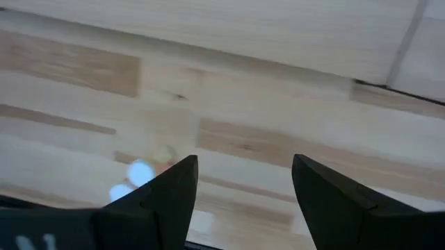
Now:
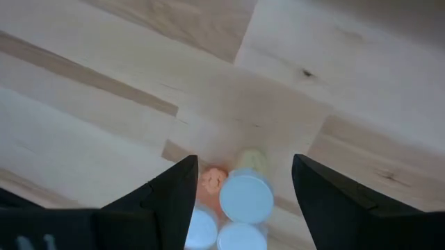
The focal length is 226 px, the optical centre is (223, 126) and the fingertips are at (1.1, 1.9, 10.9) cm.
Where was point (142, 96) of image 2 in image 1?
[91, 126]
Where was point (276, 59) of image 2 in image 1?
[159, 91]
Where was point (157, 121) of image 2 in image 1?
[105, 140]
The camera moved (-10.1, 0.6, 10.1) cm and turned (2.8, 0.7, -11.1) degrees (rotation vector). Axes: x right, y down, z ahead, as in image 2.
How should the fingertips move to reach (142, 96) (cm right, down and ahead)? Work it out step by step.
Match in image 1: (91, 126)
Lens distortion: small
Corrected for the turn = (91, 126) rotated by (-2.8, -0.7, 11.1) degrees = (89, 111)
Disparity in x = 89 - 142 = -53 px
Pixels from centre = 89 - 223 = -134 px
Depth = (focal length * move right - pixels from centre * move ahead) / disparity = (226 * (-10.1) - (-134) * 10.1) / (-53) = (-2282.6 - (-1353.4)) / (-53) = -929.2 / (-53) = 17.5 cm
Right of the camera = (x - centre x) * depth / focal length = (142 - 223) * 17.5 / 226 = -6.3 cm
Down from the camera = (y - centre y) * depth / focal length = (96 - 126) * 17.5 / 226 = -2.3 cm
Offset = (right, down, depth) - fingertips = (-6.3, -2.3, 17.5) - (1.1, 1.9, 10.9) = (-7.4, -4.2, 6.6) cm
Would the fingertips close on that exact spot? no
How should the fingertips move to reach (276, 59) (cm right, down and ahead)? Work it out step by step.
Match in image 1: (159, 91)
Lens distortion: small
Corrected for the turn = (159, 91) rotated by (-2.8, -0.7, 11.1) degrees = (163, 90)
Disparity in x = 163 - 276 = -113 px
Pixels from centre = 163 - 223 = -60 px
Depth = (focal length * move right - pixels from centre * move ahead) / disparity = (226 * (-10.1) - (-60) * 10.1) / (-113) = (-2282.6 - (-606)) / (-113) = -1676.6 / (-113) = 14.8 cm
Right of the camera = (x - centre x) * depth / focal length = (276 - 223) * 14.8 / 226 = 3.5 cm
Down from the camera = (y - centre y) * depth / focal length = (59 - 126) * 14.8 / 226 = -4.4 cm
Offset = (right, down, depth) - fingertips = (3.5, -4.4, 14.8) - (1.1, 1.9, 10.9) = (2.4, -6.3, 3.9) cm
Would the fingertips close on that exact spot? no
